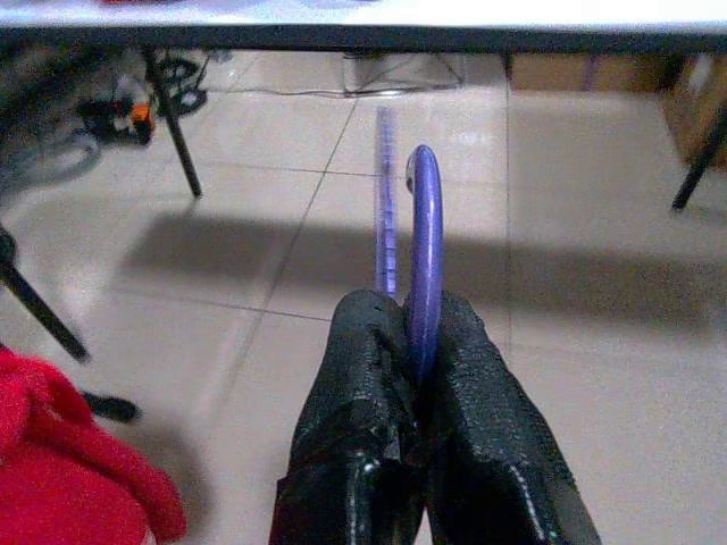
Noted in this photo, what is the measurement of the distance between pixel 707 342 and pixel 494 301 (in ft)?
1.369

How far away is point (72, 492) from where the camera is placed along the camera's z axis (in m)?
0.323

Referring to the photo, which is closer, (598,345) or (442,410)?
(442,410)

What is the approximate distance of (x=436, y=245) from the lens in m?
0.076

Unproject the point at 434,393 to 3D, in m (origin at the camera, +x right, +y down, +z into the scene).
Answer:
(0.010, 0.018, 0.067)

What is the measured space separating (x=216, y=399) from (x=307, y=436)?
36.43 inches

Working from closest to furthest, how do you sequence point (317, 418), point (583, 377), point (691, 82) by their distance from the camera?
point (317, 418)
point (583, 377)
point (691, 82)

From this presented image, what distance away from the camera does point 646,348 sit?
0.914 meters

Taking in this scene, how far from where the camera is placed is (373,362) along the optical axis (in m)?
0.066

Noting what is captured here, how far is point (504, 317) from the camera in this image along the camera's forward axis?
984 mm

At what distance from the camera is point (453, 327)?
7.5cm

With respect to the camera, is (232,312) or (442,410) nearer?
(442,410)

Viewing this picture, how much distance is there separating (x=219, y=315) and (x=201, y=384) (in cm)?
17.4

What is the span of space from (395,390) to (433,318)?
0.57 inches

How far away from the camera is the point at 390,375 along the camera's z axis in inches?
2.58

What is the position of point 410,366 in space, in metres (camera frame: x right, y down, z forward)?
(0.007, 0.015, 0.072)

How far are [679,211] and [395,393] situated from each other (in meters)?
1.344

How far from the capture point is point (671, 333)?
36.69 inches

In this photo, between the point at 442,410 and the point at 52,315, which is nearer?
the point at 442,410

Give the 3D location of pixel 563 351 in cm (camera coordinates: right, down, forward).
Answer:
(40.2, 16.7, 92.3)

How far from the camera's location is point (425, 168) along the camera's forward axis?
8.1 centimetres

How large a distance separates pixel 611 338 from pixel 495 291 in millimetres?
249

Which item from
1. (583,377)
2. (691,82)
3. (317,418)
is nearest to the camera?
(317,418)
